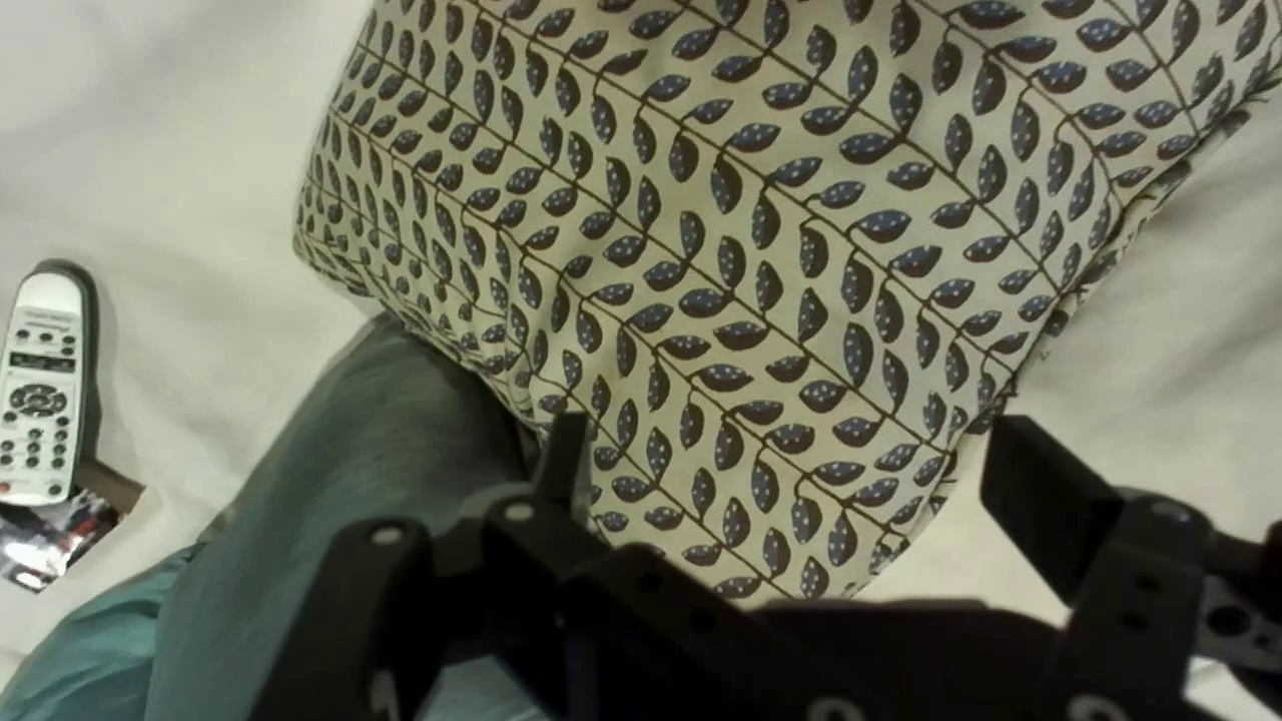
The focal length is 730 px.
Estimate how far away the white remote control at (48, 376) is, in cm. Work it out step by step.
Physical size ≈ 17.1 cm
Opposite edges: (48, 261), (48, 504)
Size in pixels = 504 − 261 = 243 px
Distance from the camera = focal length × physical size ÷ size in pixels = 730 × 17.1 ÷ 243 = 51.4 cm
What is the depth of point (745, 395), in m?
0.300
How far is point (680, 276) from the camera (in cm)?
30.5
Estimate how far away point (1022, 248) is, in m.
0.291
